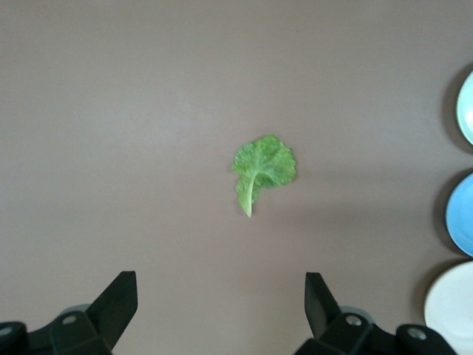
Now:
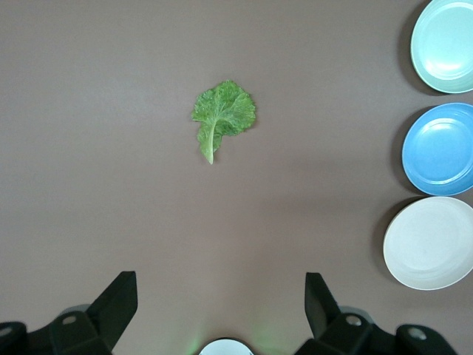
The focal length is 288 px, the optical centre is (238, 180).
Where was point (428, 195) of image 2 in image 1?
[472, 258]
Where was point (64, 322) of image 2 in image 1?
on the gripper
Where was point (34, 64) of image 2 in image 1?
[84, 113]
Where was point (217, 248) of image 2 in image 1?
[249, 299]
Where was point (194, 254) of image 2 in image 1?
[225, 304]
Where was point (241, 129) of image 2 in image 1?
[281, 183]
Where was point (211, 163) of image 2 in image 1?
[248, 215]
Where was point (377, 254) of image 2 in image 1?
[417, 316]
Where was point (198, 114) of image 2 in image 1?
[238, 166]
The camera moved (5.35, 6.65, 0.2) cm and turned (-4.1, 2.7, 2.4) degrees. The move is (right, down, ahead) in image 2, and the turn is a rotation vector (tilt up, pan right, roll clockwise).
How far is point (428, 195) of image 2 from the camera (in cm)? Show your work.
Same point in image 1: (472, 258)
Lens distortion: small
With the camera's turn undone = (472, 258) rotated by (4.1, -2.7, -2.4) degrees = (449, 225)
Disparity in y = 225 - 195 = 30 px
Pixels from centre = 225 - 180 = 45 px
Depth = (focal length × move down - pixels from centre × move ahead) / disparity = (288 × 6.65 - 45 × 0.2) / 30 = (1915.2 - 9) / 30 = 1906.2 / 30 = 63.5 cm
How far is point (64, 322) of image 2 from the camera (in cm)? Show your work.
Same point in image 1: it moves with the camera, so can't triangulate
Estimated depth ≈ 10.2 cm
